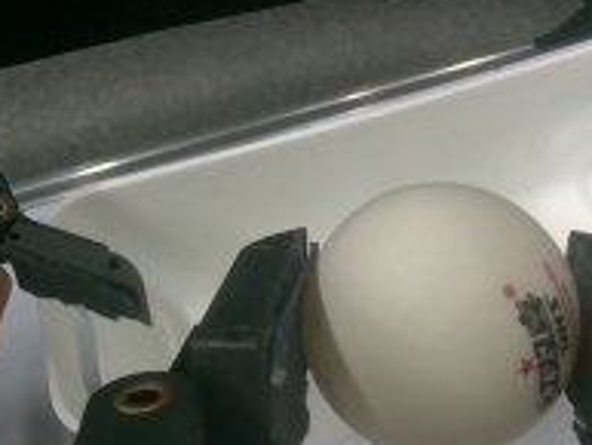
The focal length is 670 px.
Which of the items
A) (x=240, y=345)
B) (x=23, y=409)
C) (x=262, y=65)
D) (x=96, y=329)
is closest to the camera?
(x=240, y=345)

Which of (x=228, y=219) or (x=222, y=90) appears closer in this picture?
(x=228, y=219)

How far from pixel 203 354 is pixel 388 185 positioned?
23.2 centimetres

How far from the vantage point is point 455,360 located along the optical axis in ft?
0.253

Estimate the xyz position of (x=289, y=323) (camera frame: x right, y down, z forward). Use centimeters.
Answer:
(-0.1, 1.3, 8.4)

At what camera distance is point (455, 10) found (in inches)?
55.83

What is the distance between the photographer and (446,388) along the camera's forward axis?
0.256 ft

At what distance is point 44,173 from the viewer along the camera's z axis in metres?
1.287

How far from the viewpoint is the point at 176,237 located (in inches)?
11.10

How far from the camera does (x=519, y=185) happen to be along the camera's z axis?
33.3 cm

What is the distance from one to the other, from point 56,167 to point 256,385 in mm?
1297

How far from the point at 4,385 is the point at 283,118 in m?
1.020

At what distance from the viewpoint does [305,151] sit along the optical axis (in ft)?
0.867

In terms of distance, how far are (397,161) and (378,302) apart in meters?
0.209

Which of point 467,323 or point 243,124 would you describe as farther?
point 243,124

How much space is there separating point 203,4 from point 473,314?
1.243m

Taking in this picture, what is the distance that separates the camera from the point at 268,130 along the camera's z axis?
129.0 centimetres

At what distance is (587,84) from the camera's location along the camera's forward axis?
11.28 inches

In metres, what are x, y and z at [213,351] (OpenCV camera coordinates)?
(-0.009, 0.014, 0.073)

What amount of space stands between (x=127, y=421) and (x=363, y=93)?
4.191 ft

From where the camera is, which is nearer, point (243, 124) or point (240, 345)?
point (240, 345)

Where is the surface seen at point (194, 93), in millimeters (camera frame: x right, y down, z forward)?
(-194, -254, 1361)

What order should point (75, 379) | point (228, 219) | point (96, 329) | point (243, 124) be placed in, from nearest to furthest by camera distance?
point (75, 379)
point (96, 329)
point (228, 219)
point (243, 124)
